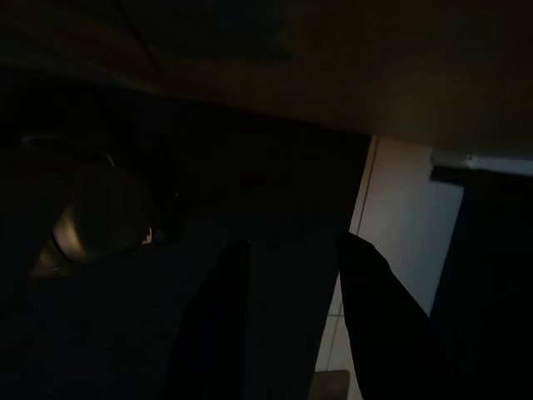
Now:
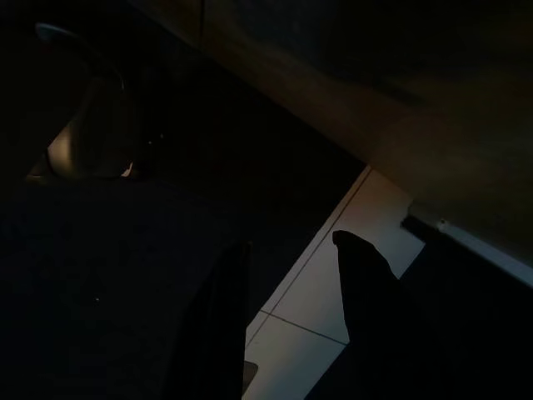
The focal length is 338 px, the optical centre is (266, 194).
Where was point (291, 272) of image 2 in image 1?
hidden
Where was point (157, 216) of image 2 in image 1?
[196, 259]
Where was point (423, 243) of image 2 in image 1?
[461, 188]
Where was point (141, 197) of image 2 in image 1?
[175, 247]
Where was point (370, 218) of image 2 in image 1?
[397, 184]
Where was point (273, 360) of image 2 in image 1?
hidden
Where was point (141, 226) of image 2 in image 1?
[184, 274]
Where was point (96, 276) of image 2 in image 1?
[162, 336]
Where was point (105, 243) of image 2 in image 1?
[158, 303]
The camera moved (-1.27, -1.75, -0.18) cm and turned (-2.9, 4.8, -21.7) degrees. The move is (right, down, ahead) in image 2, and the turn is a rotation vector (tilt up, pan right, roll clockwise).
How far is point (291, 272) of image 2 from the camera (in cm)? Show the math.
Same point in image 1: hidden, so can't triangulate
Depth ≈ 77.2 cm
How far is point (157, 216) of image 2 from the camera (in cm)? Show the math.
Same point in image 1: (196, 259)
Lens distortion: small
Without the rotation = (196, 259) rotated by (2.9, -4.8, 21.7) degrees = (151, 207)
Shift in y = 207 - 216 = -9 px, too small to triangulate
Depth ≈ 65.1 cm
